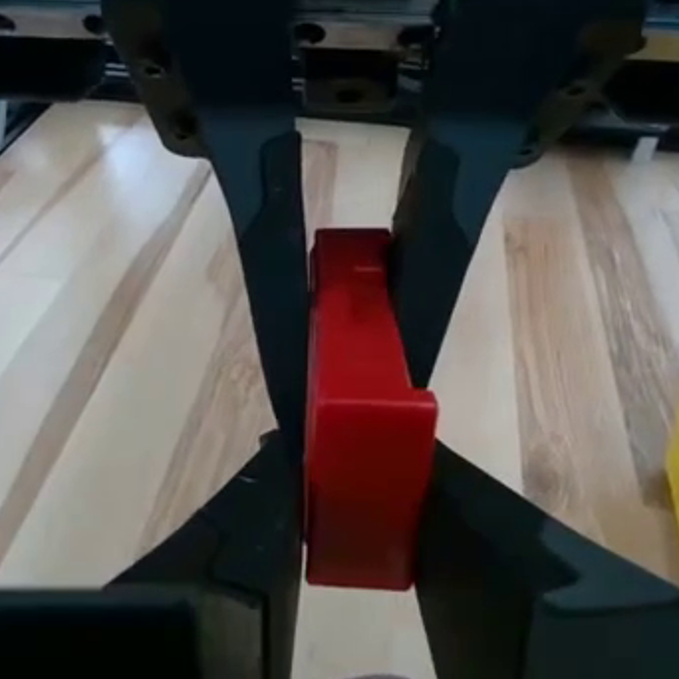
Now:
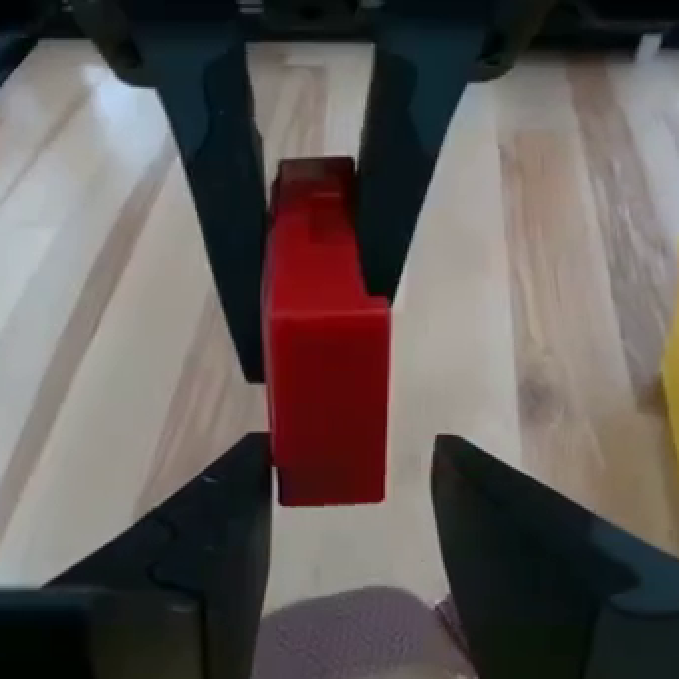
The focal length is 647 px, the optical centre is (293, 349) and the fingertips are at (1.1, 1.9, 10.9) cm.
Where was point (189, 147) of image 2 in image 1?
[243, 220]
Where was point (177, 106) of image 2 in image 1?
[232, 179]
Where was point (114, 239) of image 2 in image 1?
[119, 296]
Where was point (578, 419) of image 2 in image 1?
[583, 509]
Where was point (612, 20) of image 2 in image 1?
[634, 122]
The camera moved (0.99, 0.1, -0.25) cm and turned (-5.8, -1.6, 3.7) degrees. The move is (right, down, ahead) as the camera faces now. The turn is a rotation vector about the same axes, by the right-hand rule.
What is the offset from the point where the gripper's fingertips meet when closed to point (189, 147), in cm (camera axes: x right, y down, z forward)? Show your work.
In image 1: (243, 220)
Lens distortion: small
Corrected for the turn = (243, 220) rotated by (5.8, 1.6, -3.7) degrees = (250, 154)
Disparity in x = 250 − 189 = 61 px
Pixels from centre = 250 − 293 = -43 px
Depth = (focal length × move right − pixels from centre × move ahead) / disparity = (647 × 0.99 − (-43) × (-0.25)) / 61 = (640.53 − 10.75) / 61 = 629.78 / 61 = 10.3 cm
Right of the camera = (x − centre x) × depth / focal length = (189 − 293) × 10.3 / 647 = -1.7 cm
Down from the camera = (y − centre y) × depth / focal length = (147 − 349) × 10.3 / 647 = -3.2 cm
From the fingertips = (right, down, depth) − fingertips = (-1.7, -3.2, 10.3) − (1.1, 1.9, 10.9) = (-2.8, -5.1, -0.6) cm
Would the fingertips close on that exact spot? no
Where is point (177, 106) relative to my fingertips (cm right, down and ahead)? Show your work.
In image 1: (232, 179)
Lens distortion: small
Corrected for the turn = (232, 179) rotated by (5.8, 1.6, -3.7) degrees = (235, 111)
Disparity in x = 235 − 177 = 58 px
Pixels from centre = 235 − 293 = -58 px
Depth = (focal length × move right − pixels from centre × move ahead) / disparity = (647 × 0.99 − (-58) × (-0.25)) / 58 = (640.53 − 14.5) / 58 = 626.03 / 58 = 10.8 cm
Right of the camera = (x − centre x) × depth / focal length = (177 − 293) × 10.8 / 647 = -1.9 cm
Down from the camera = (y − centre y) × depth / focal length = (106 − 349) × 10.8 / 647 = -4.1 cm
From the fingertips = (right, down, depth) − fingertips = (-1.9, -4.1, 10.8) − (1.1, 1.9, 10.9) = (-3.0, -6.0, -0.1) cm
Would the fingertips close on that exact spot? no
